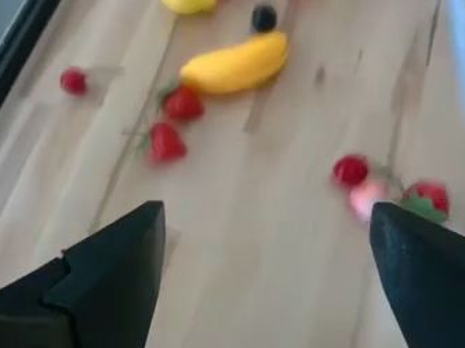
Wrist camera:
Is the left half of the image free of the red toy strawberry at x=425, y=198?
yes
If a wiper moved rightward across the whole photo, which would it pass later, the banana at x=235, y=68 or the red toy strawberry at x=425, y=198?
the red toy strawberry
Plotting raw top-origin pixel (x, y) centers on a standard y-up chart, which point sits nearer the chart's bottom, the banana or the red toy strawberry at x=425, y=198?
the banana
